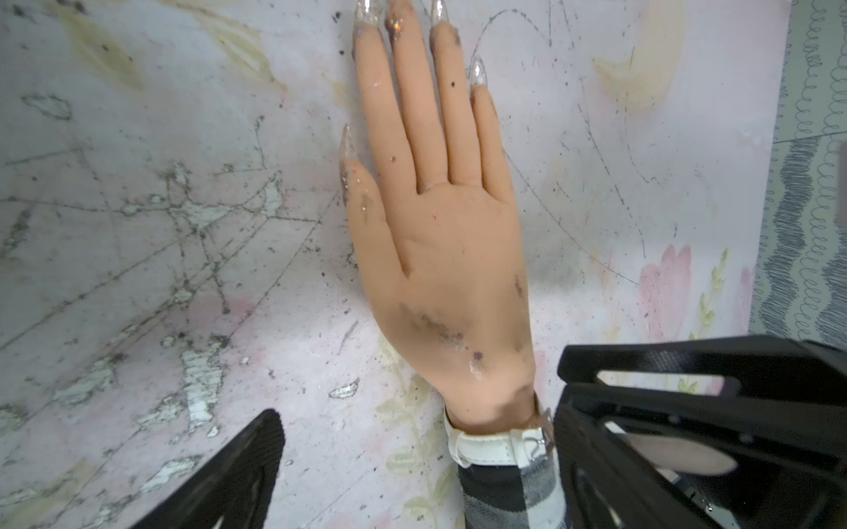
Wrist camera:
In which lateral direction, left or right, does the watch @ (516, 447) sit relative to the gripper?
Right
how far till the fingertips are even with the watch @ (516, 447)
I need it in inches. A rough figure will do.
1 inch
